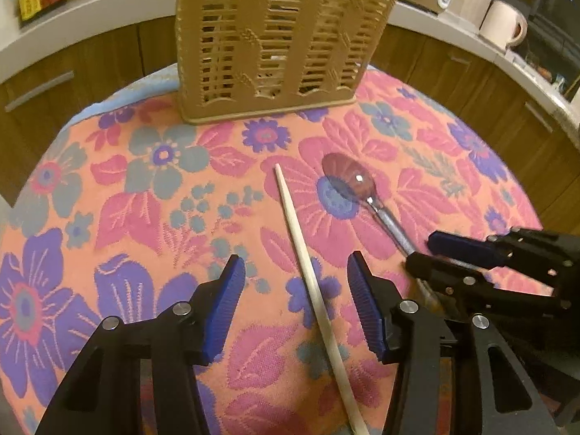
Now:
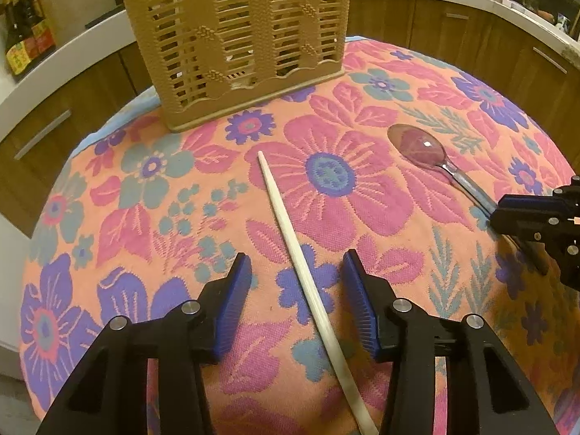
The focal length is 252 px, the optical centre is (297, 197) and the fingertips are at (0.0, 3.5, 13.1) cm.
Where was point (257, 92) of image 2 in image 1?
[277, 103]
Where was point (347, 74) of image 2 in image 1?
[357, 103]
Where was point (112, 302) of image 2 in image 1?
[112, 290]
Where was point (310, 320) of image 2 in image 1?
[314, 325]
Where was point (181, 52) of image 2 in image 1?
[214, 49]
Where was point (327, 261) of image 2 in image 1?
[331, 275]
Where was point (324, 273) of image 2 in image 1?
[328, 285]
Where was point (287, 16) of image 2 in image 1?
[323, 40]
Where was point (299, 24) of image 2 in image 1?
[331, 49]
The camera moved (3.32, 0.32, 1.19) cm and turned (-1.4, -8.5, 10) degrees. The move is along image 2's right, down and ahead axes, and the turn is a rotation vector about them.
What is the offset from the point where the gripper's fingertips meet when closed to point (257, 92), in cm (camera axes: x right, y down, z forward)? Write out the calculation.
In image 1: (277, 103)
Lens distortion: small
With the camera's turn undone = (277, 103) rotated by (1.4, 8.5, -10) degrees = (298, 98)
Parallax in x = 298 - 257 = 41 px
Pixels from centre = 298 - 297 = 1 px
Depth = (focal length * move right - pixels from centre * move ahead) / parallax = (252 * 3.32 - 1 * 1.19) / 41 = (836.64 - 1.19) / 41 = 835.45 / 41 = 20.4 cm
Right of the camera: about -3.4 cm
Down from the camera: about -9.2 cm
Offset = (right, down, depth) - fingertips = (-3.4, -9.2, 20.4) - (0.0, 3.5, 13.1) = (-3.4, -12.7, 7.3) cm
Between the fingers? no
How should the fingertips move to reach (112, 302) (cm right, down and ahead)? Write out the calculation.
In image 1: (112, 290)
Lens distortion: too large to triangulate
Depth by eye: about 11.2 cm
Right of the camera: about -11.2 cm
Down from the camera: about 6.3 cm
Offset = (right, down, depth) - fingertips = (-11.2, 6.3, 11.2) - (0.0, 3.5, 13.1) = (-11.2, 2.8, -1.9) cm
Between the fingers? no
